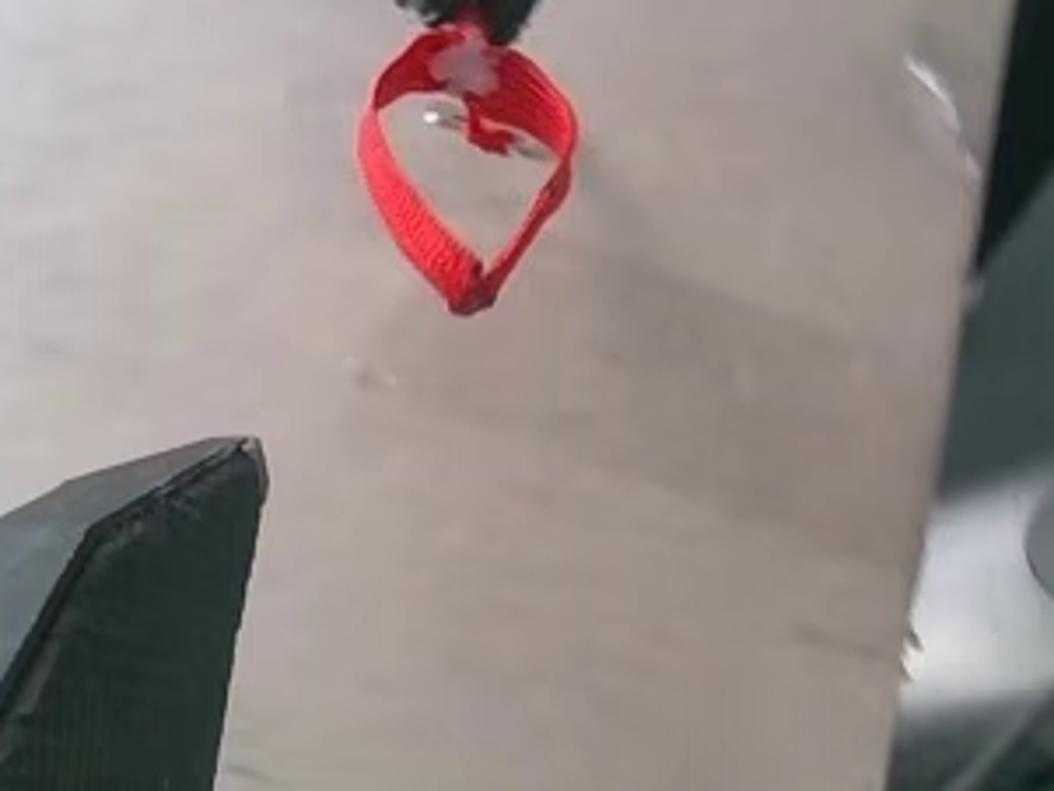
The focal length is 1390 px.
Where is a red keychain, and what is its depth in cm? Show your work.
Position in the image: (505, 96)
Opposite edges: (395, 240), (534, 64)
Size in the image = √((534 − 395)² + (240 − 64)²) = 224 px
Physical size ≈ 3.8 cm
Distance from the camera = focal length × physical size ÷ size in the image = 1390 × 3.8 ÷ 224 = 23.6 cm
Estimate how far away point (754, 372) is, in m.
0.237
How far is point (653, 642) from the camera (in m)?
0.203
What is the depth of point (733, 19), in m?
0.296
